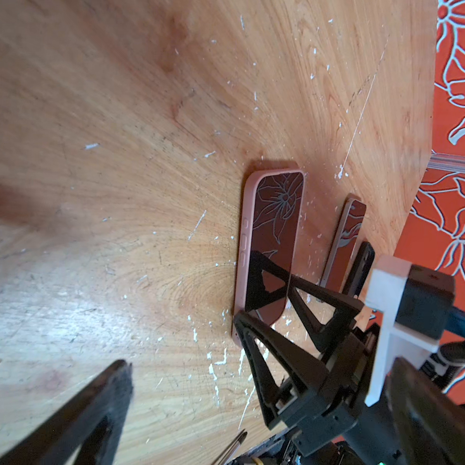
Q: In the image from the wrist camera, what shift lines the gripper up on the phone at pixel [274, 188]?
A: 17 mm to the right and 17 mm up
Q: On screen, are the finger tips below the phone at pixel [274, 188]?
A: yes
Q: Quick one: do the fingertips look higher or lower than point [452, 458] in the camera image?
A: higher
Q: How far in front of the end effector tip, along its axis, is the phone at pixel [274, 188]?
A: 140 mm
